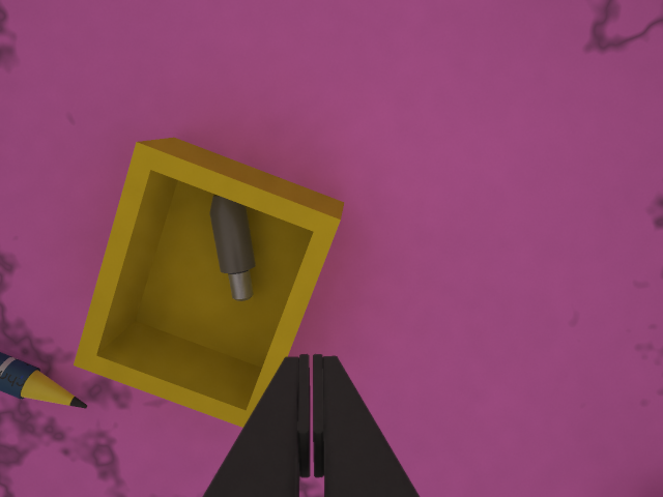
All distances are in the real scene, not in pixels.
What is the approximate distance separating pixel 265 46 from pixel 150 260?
0.10 metres

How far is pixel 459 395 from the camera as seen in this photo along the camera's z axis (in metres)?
0.26

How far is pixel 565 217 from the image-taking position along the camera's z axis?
0.24 metres

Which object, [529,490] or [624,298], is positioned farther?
[529,490]

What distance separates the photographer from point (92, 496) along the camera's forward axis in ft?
0.93

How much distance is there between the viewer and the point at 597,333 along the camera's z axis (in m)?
0.25

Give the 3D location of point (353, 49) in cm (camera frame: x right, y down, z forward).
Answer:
(0.9, -8.1, 22.4)

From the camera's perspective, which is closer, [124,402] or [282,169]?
[282,169]

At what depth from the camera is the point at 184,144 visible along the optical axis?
0.23m

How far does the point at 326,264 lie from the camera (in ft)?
0.81

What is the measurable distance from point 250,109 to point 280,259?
65 mm

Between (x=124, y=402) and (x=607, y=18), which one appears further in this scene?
(x=124, y=402)

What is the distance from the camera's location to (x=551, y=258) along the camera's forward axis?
240 millimetres

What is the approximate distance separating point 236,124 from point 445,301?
12.0cm

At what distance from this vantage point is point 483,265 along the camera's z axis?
242mm

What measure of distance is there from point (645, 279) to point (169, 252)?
20.9cm

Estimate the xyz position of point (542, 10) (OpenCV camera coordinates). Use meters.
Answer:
(0.083, -0.093, 0.217)
